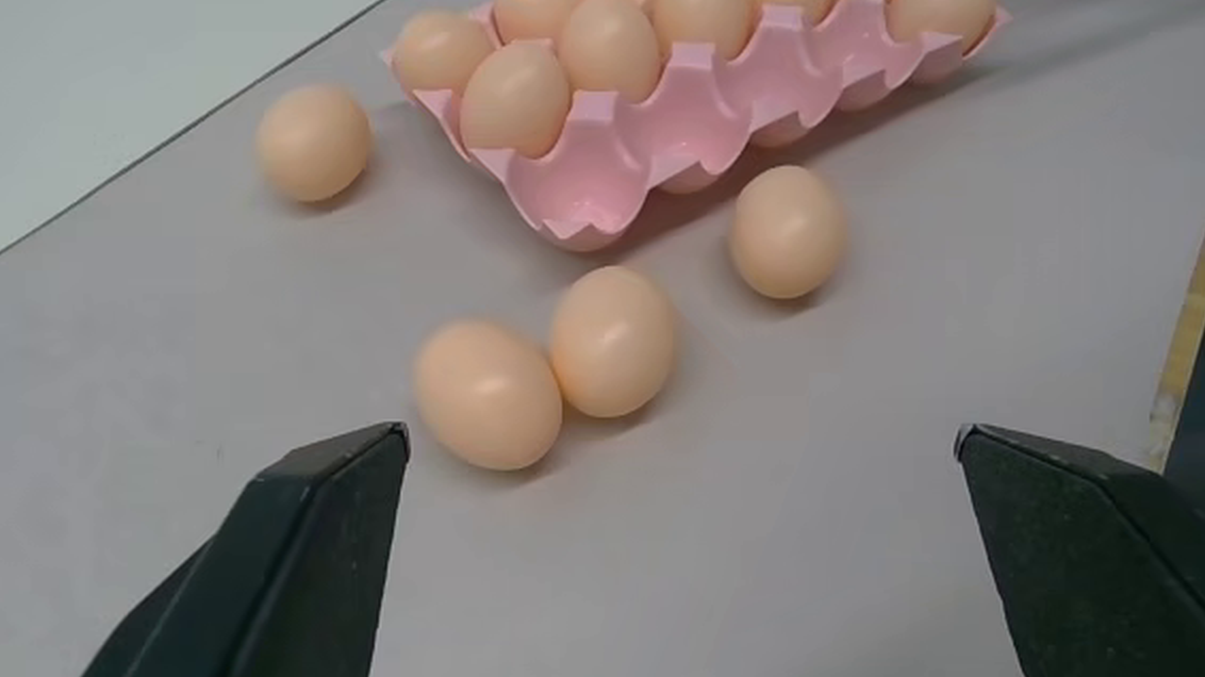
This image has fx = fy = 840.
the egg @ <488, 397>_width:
3.9 cm
